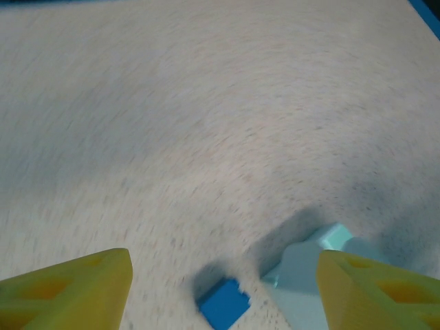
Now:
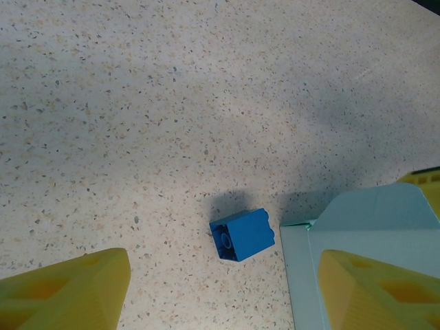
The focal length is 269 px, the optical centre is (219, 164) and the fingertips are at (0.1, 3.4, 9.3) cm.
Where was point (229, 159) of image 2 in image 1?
[196, 236]
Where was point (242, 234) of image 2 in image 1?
[218, 309]
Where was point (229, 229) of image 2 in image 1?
[205, 309]
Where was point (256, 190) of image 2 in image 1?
[229, 253]
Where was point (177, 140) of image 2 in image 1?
[145, 242]
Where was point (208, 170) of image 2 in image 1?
[180, 255]
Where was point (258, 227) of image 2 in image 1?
[231, 298]
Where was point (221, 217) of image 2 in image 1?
[204, 292]
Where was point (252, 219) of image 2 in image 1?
[223, 293]
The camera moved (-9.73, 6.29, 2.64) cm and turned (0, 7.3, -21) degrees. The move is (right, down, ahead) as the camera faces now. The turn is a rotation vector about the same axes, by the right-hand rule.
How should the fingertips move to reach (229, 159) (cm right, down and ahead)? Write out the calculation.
Same point in image 1: (196, 236)
Lens distortion: small
Without the rotation = (196, 236) rotated by (0, -7.3, 21) degrees = (137, 218)
Disparity in x = 137 - 229 = -92 px
Pixels from centre = 137 - 219 = -82 px
Depth = (focal length * move right - pixels from centre * move ahead) / disparity = (269 * (-9.73) - (-82) * 2.64) / (-92) = (-2617.37 - (-216.48)) / (-92) = -2400.89 / (-92) = 26.1 cm
Right of the camera = (x - centre x) * depth / focal length = (229 - 219) * 26.1 / 269 = 1.0 cm
Down from the camera = (y - centre y) * depth / focal length = (159 - 164) * 26.1 / 269 = -0.5 cm
From the fingertips = (right, down, depth) - fingertips = (1.0, -0.5, 26.1) - (0.1, 3.4, 9.3) = (0.9, -3.9, 16.8) cm
Between the fingers? no
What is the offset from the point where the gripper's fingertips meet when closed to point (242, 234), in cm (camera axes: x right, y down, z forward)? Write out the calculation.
Same point in image 1: (218, 309)
Lens distortion: small
Without the rotation = (218, 309) rotated by (0, -7.3, 21) degrees = (131, 296)
Disparity in x = 131 - 242 = -111 px
Pixels from centre = 131 - 219 = -88 px
Depth = (focal length * move right - pixels from centre * move ahead) / disparity = (269 * (-9.73) - (-88) * 2.64) / (-111) = (-2617.37 - (-232.32)) / (-111) = -2385.05 / (-111) = 21.5 cm
Right of the camera = (x - centre x) * depth / focal length = (242 - 219) * 21.5 / 269 = 1.8 cm
Down from the camera = (y - centre y) * depth / focal length = (234 - 164) * 21.5 / 269 = 5.6 cm
From the fingertips = (right, down, depth) - fingertips = (1.8, 5.6, 21.5) - (0.1, 3.4, 9.3) = (1.7, 2.2, 12.2) cm
Between the fingers? no
